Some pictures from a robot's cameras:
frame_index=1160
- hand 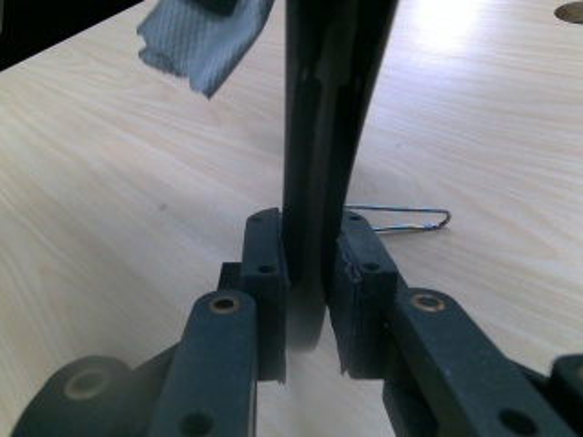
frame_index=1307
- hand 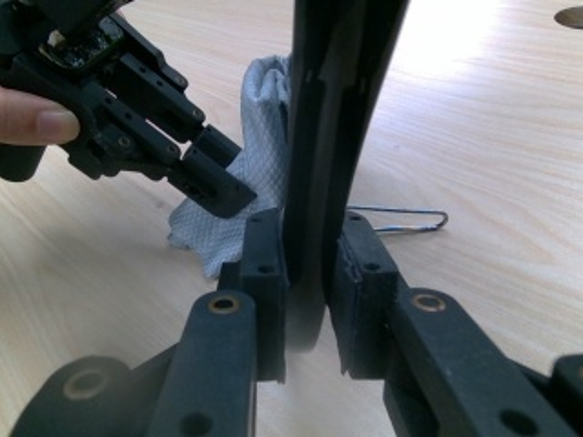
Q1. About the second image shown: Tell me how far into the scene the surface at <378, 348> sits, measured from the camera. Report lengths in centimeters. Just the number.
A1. 8.2

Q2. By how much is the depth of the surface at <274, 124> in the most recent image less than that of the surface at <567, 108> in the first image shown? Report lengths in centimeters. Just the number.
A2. 8.8

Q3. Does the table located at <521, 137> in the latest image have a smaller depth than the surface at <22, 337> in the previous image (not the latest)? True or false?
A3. false

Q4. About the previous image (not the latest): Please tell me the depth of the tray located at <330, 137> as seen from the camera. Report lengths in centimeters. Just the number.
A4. 7.0

